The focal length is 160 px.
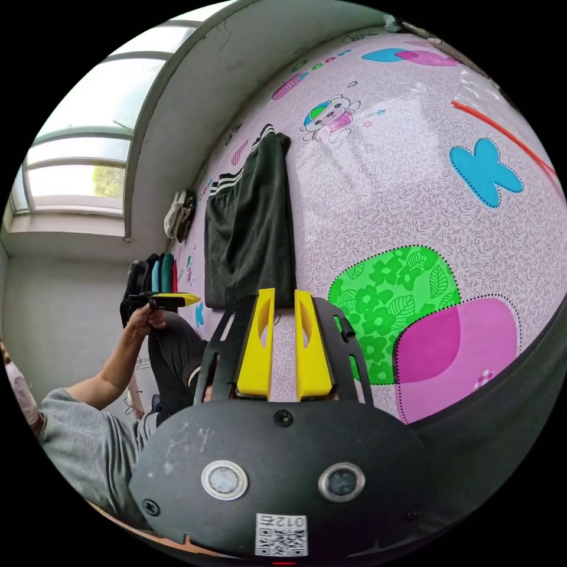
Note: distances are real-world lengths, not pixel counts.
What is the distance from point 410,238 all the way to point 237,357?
7.28 inches

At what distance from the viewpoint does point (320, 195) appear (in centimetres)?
21.9

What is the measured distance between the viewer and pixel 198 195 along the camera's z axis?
29.81 inches

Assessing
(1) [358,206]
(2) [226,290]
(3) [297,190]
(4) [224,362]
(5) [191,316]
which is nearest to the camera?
(4) [224,362]

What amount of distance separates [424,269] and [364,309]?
0.077 metres

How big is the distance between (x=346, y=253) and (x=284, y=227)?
11.1 centimetres

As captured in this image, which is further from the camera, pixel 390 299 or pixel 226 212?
pixel 226 212

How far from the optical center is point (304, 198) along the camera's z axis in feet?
0.790

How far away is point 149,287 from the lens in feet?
2.763

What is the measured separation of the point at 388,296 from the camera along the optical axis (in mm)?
154

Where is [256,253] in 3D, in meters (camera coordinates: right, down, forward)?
(-0.051, -0.062, 0.279)

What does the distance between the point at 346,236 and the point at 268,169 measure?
212mm

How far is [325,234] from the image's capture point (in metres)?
0.212

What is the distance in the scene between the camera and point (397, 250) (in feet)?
0.485

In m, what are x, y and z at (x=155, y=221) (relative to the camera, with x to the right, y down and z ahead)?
(-1.157, -0.601, 1.132)

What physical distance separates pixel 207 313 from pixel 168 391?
0.971ft

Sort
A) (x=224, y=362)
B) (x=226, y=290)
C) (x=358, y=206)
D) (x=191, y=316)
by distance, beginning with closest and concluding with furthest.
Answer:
(x=224, y=362)
(x=358, y=206)
(x=226, y=290)
(x=191, y=316)

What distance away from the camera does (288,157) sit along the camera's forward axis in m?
0.272

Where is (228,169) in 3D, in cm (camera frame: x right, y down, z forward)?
(-20.4, -43.3, 49.0)

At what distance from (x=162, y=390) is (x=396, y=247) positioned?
697mm

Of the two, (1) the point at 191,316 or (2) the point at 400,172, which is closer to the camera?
(2) the point at 400,172

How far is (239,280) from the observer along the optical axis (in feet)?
1.019

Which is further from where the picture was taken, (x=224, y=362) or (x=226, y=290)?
(x=226, y=290)
